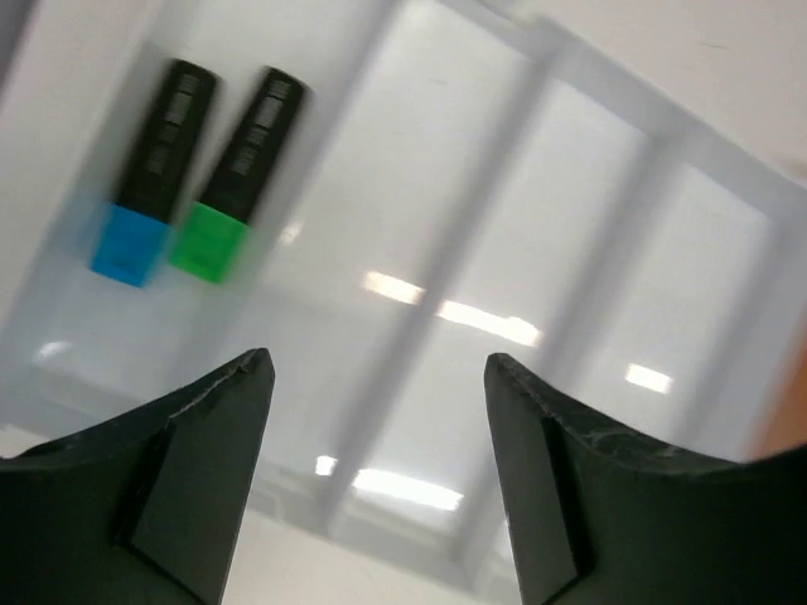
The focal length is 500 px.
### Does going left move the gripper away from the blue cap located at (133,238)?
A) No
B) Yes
A

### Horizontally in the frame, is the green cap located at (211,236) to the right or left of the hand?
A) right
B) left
B

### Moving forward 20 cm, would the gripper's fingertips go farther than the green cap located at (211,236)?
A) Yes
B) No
A

